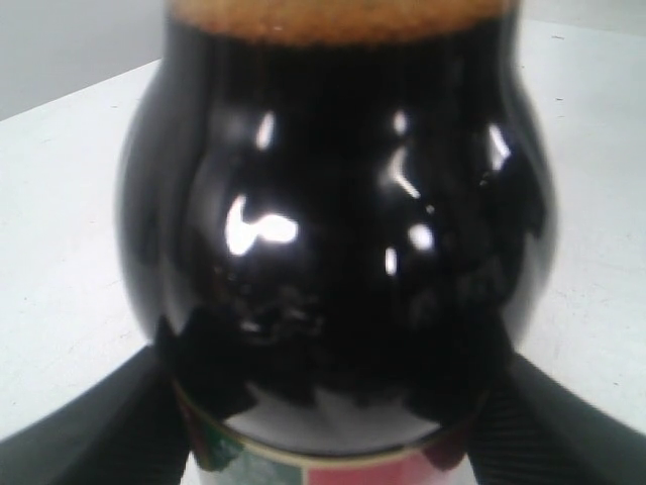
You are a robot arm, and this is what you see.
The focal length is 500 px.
does the camera sit more than 20 centimetres from the point at <29, 162>
Write 1 for yes and 0 for no.
Answer: 1
how much behind the point at <638, 256> is the point at <594, 89>
No need to be exact.
Answer: 18 centimetres.
Find the depth of the point at <84, 32>. No need to be exact.
Answer: 51 centimetres.
